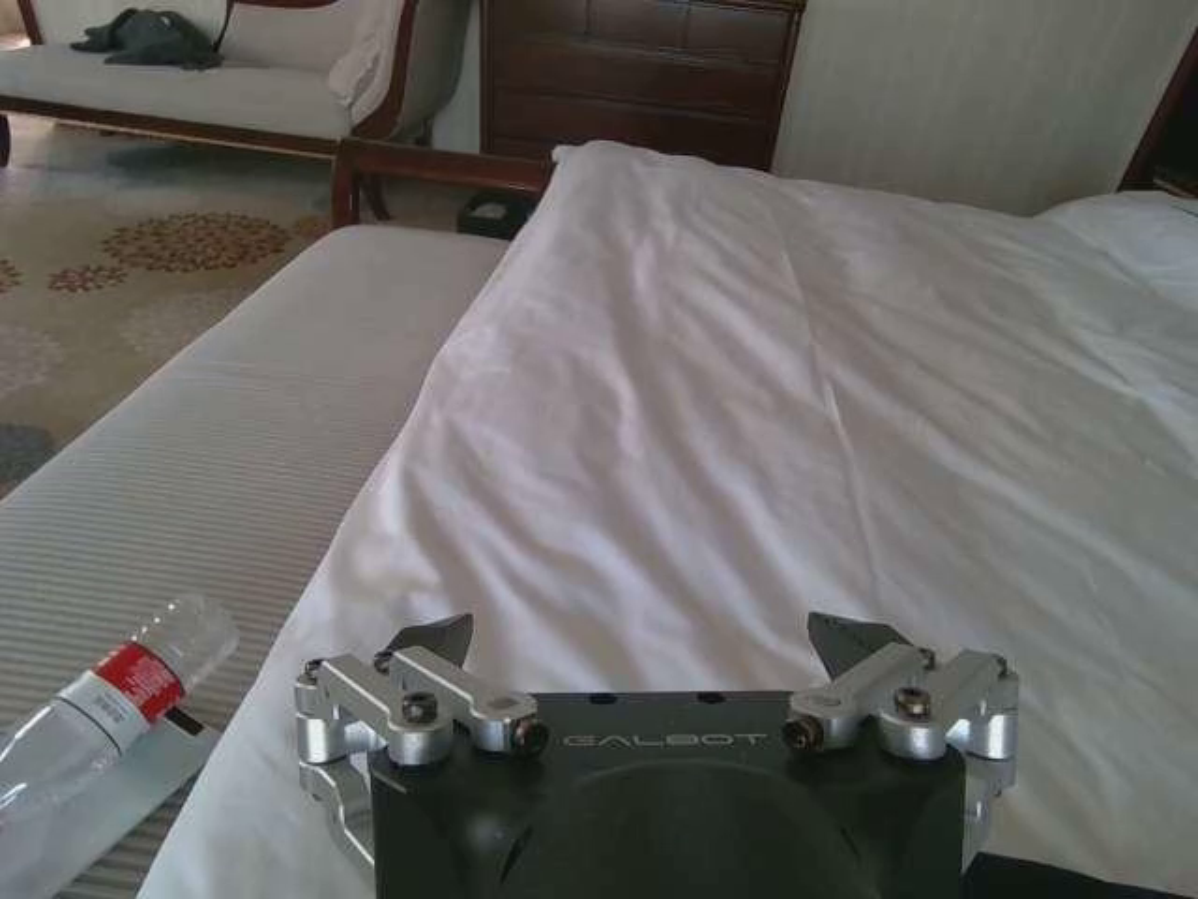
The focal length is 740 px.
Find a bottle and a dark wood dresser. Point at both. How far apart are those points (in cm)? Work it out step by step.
Bottle: at (57, 750), depth ≈ 49.8 cm
Dark wood dresser: at (676, 75), depth ≈ 273.6 cm
Difference in the image plane ≈ 175.3 cm
Depth difference = 273.6 − 49.8 = 223.8 cm
Straight-line distance = √(difference in the image plane² + depth difference²) = √(175.3² + 223.8²) = 284.3 cm
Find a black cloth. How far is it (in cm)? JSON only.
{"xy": [139, 38], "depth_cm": 291.0}
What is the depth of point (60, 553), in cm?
70.6
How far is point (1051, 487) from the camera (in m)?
0.658
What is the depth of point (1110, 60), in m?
2.938
